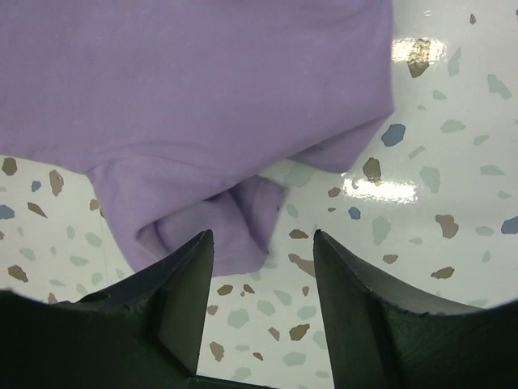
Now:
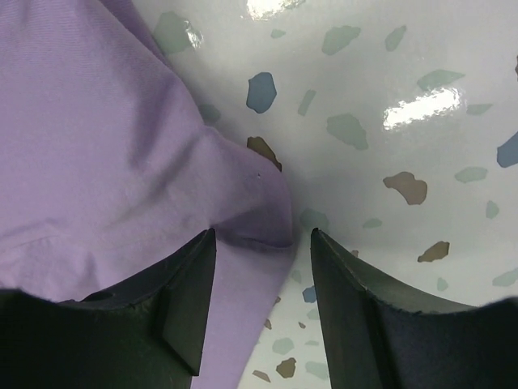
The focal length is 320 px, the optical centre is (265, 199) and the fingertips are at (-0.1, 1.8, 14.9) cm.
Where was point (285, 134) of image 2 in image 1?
[393, 165]
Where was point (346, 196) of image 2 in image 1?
[409, 217]
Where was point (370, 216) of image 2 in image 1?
[416, 235]
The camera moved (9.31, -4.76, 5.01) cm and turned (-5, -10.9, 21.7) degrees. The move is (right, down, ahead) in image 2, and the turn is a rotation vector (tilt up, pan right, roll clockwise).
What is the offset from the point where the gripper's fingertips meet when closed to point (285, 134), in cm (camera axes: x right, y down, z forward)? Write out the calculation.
Match in image 1: (393, 165)
Lens distortion: small
With the camera's turn undone = (393, 165) rotated by (5, 10.9, -21.7) degrees = (442, 69)
Disparity in x = 442 - 285 = 157 px
Pixels from centre = 442 - 265 = 177 px
Depth = (focal length * move right - pixels from centre * move ahead) / disparity = (320 * 9.31 - 177 * 5.01) / 157 = (2979.2 - 886.77) / 157 = 2092.43 / 157 = 13.3 cm
Right of the camera = (x - centre x) * depth / focal length = (285 - 265) * 13.3 / 320 = 0.8 cm
Down from the camera = (y - centre y) * depth / focal length = (134 - 199) * 13.3 / 320 = -2.7 cm
Offset = (right, down, depth) - fingertips = (0.8, -2.7, 13.3) - (-0.1, 1.8, 14.9) = (0.9, -4.5, -1.6) cm
Would closing now pinch that exact spot? no
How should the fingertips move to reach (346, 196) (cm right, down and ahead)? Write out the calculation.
Match in image 1: (409, 217)
Lens distortion: small
With the camera's turn undone = (409, 217) rotated by (5, 10.9, -21.7) degrees = (480, 117)
Disparity in x = 480 - 346 = 134 px
Pixels from centre = 480 - 265 = 215 px
Depth = (focal length * move right - pixels from centre * move ahead) / disparity = (320 * 9.31 - 215 * 5.01) / 134 = (2979.2 - 1077.15) / 134 = 1902.05 / 134 = 14.2 cm
Right of the camera = (x - centre x) * depth / focal length = (346 - 265) * 14.2 / 320 = 3.6 cm
Down from the camera = (y - centre y) * depth / focal length = (196 - 199) * 14.2 / 320 = -0.1 cm
Offset = (right, down, depth) - fingertips = (3.6, -0.1, 14.2) - (-0.1, 1.8, 14.9) = (3.7, -1.9, -0.7) cm
Would closing now pinch that exact spot? maybe
